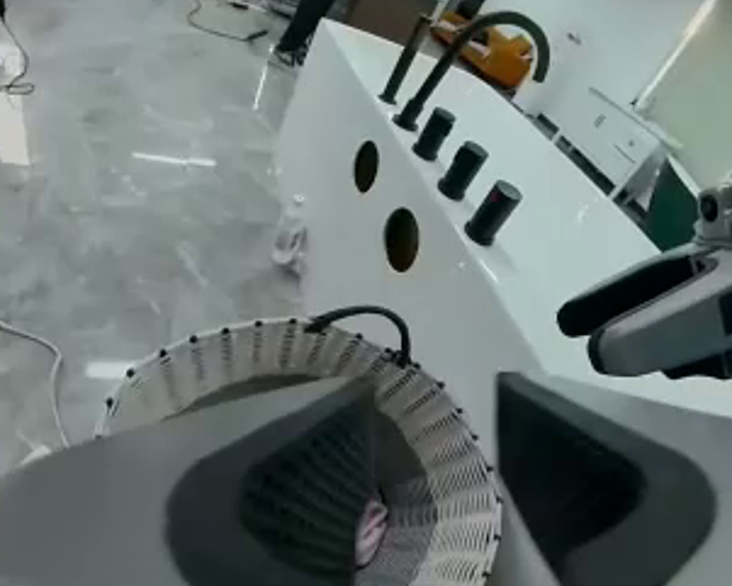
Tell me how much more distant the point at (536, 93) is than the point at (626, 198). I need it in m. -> 0.82 meters
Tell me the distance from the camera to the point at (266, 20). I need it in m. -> 2.35 meters
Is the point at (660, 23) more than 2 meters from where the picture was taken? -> Yes
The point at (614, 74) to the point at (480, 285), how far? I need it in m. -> 4.36 meters
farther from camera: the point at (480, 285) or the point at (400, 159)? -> The point at (400, 159)
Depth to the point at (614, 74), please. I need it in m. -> 3.01 meters
